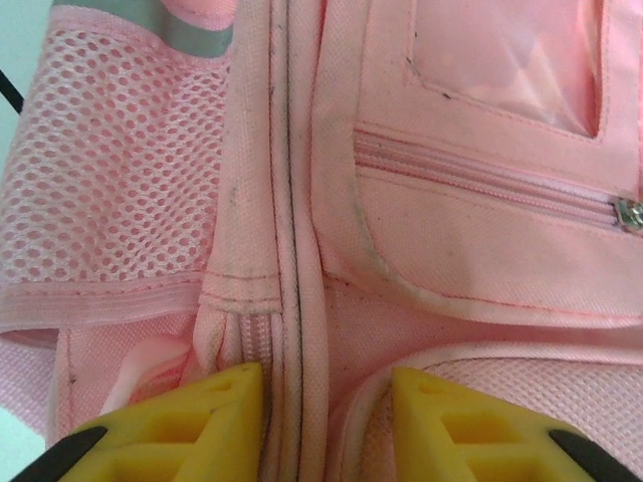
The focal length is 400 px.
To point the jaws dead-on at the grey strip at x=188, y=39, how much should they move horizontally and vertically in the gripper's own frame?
3.7 centimeters left and 7.4 centimeters up

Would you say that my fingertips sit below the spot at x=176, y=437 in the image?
no

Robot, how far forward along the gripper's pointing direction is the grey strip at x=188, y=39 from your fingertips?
5.1 centimeters

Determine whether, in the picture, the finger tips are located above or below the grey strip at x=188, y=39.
below

